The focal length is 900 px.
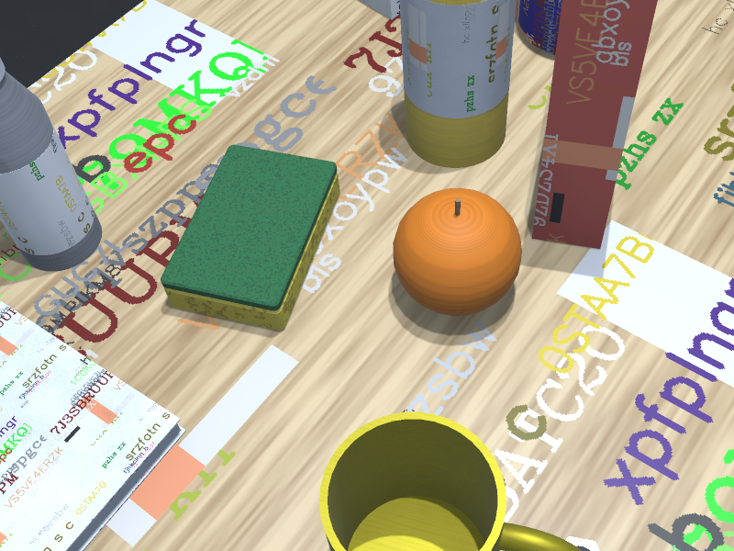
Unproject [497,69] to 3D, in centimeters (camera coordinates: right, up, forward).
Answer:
(6.9, 10.9, 47.7)

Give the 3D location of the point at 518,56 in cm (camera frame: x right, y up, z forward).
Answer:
(9.8, 14.1, 58.0)

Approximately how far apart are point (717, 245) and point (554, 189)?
99 mm

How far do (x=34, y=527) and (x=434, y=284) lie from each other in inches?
8.34

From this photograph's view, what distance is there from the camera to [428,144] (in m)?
0.519

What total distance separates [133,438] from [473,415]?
0.530 ft

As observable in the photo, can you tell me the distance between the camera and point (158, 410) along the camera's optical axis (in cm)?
43.2

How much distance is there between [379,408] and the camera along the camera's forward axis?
17.27 inches

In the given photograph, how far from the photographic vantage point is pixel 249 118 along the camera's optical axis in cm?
56.4

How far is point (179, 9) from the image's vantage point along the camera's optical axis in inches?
24.90

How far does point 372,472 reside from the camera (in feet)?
1.229

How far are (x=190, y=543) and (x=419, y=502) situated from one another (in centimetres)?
10.5

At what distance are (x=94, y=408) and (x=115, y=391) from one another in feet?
0.041

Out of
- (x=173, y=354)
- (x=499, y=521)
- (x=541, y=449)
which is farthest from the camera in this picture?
(x=173, y=354)

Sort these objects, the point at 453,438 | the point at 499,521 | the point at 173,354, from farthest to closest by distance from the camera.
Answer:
the point at 173,354
the point at 453,438
the point at 499,521

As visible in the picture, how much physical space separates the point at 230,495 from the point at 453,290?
14.1cm

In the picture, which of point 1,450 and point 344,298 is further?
point 344,298

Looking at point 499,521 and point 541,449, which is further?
point 541,449

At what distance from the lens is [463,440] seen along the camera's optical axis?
0.343 m

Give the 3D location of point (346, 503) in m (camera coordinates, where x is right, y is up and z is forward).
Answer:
(-0.008, -0.094, 0.370)

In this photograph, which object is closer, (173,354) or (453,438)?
(453,438)

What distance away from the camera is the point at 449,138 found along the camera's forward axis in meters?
0.508

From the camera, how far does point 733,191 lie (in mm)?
503
